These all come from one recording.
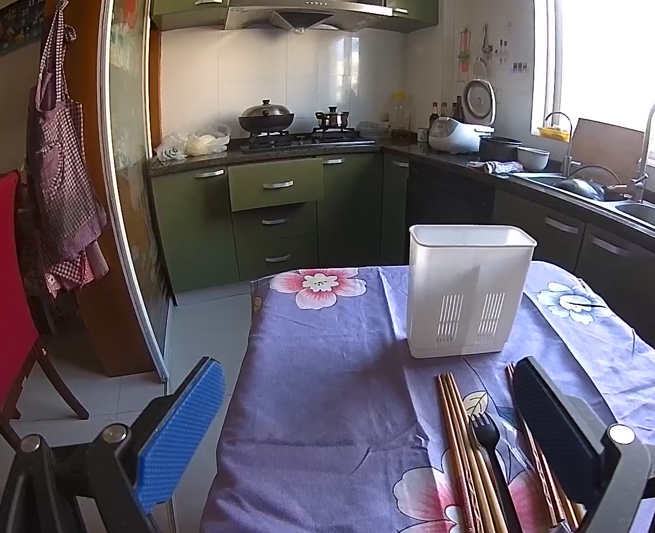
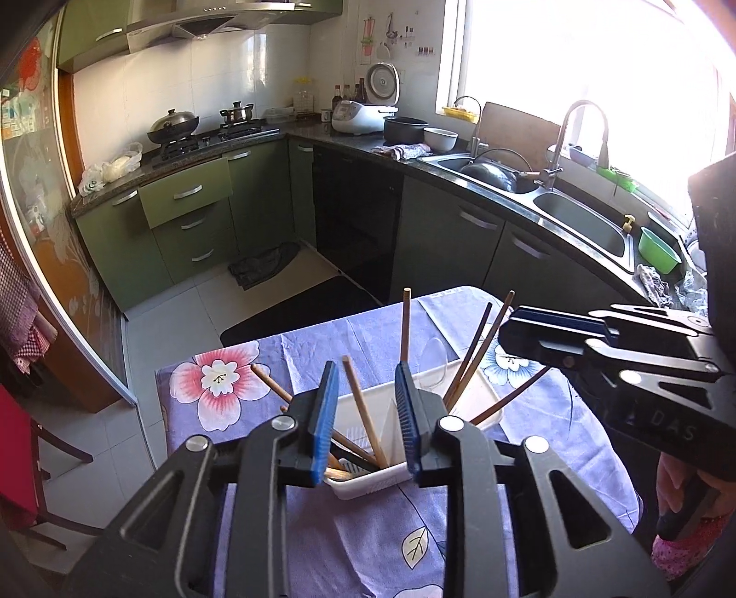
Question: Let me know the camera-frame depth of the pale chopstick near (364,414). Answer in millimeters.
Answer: around 191 mm

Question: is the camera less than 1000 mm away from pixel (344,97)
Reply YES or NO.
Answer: NO

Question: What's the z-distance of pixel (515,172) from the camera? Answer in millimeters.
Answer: around 912 mm

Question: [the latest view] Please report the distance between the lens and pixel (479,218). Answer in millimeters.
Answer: around 773 mm

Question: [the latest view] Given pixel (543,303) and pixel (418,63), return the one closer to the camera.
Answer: pixel (543,303)

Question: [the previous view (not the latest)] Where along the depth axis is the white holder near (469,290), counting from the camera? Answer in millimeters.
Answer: around 369 mm

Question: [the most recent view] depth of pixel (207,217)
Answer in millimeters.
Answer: around 1342 mm

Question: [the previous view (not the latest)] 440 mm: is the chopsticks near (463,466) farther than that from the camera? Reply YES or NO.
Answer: NO

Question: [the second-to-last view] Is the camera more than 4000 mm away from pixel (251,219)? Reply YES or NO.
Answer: NO

